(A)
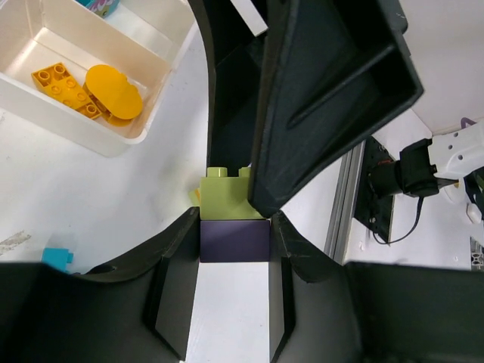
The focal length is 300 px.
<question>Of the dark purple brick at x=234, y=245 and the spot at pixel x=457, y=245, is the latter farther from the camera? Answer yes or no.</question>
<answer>yes</answer>
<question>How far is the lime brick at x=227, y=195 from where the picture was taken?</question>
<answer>approx. 133 mm</answer>
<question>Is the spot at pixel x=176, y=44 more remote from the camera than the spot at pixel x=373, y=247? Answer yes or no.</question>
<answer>no</answer>
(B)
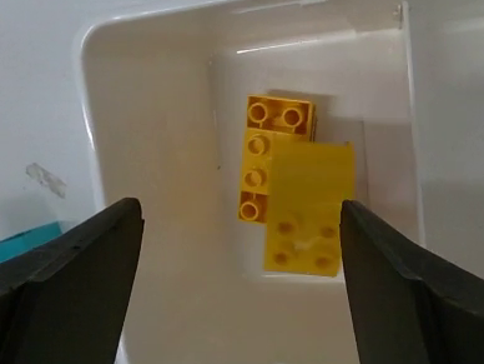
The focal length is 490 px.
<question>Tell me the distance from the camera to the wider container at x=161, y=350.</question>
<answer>approx. 197 mm</answer>
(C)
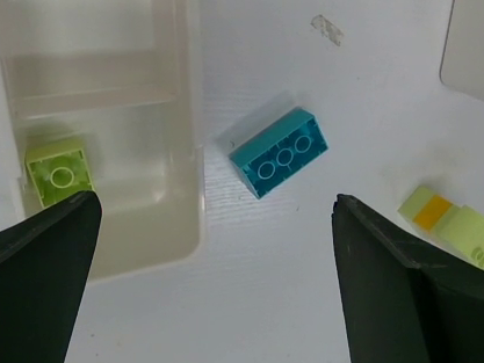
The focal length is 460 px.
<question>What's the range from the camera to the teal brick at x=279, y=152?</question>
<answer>approx. 317 mm</answer>
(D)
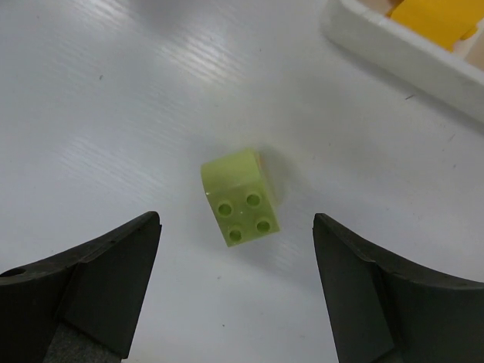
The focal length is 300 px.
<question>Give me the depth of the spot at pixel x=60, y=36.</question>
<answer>approx. 214 mm</answer>
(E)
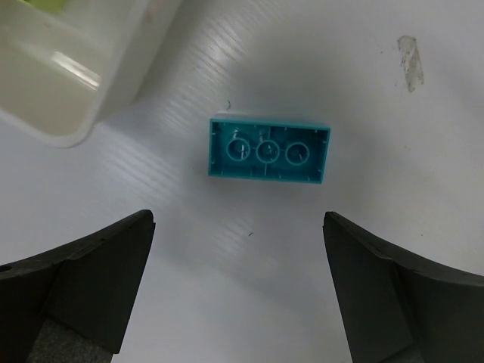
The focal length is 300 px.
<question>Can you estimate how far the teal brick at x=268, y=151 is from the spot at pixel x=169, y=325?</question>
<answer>approx. 162 mm</answer>
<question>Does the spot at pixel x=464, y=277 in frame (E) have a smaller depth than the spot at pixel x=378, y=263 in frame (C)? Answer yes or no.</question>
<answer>yes</answer>
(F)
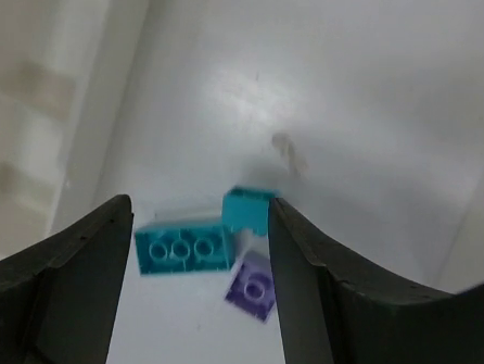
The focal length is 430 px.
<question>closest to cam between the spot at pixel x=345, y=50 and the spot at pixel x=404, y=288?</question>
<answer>the spot at pixel x=404, y=288</answer>
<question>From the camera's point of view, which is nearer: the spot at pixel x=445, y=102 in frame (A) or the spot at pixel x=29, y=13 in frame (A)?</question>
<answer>the spot at pixel x=29, y=13 in frame (A)</answer>
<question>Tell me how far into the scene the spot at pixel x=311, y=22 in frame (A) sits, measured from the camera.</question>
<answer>approx. 103 mm</answer>
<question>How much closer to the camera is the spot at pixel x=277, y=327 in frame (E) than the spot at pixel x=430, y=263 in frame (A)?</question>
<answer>447 mm</answer>
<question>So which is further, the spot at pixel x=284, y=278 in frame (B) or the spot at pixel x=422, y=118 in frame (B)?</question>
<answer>the spot at pixel x=284, y=278 in frame (B)</answer>
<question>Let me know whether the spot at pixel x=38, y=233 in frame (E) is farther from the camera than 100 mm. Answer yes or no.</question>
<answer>yes</answer>
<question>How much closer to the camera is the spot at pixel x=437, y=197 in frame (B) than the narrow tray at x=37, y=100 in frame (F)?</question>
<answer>67 mm</answer>
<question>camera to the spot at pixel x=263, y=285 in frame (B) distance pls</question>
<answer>approx. 262 mm</answer>
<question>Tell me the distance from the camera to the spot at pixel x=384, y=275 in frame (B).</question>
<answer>approx. 97 mm</answer>
